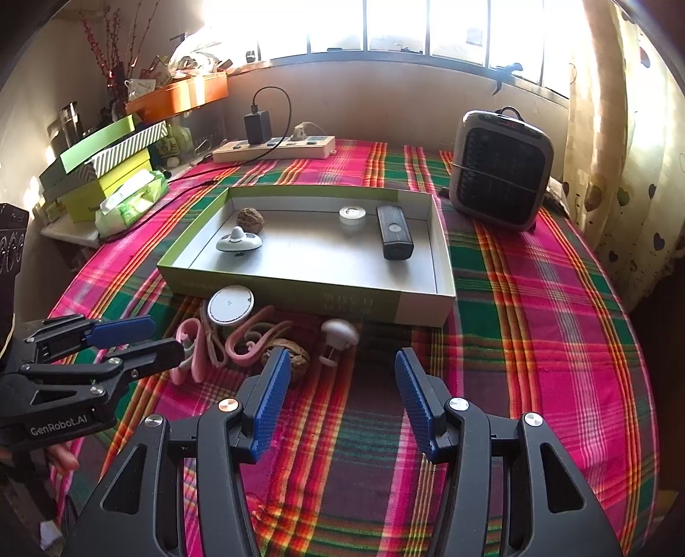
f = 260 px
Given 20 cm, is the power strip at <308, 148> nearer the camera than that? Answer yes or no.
No.

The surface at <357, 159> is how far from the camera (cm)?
Approx. 42.7 cm.

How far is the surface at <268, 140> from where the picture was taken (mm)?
Approx. 466 mm.

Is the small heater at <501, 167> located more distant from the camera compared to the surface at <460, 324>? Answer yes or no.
Yes.

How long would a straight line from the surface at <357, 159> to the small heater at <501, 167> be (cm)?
Approx. 26.6 cm.

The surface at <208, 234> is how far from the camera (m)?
Approx. 0.262 m.

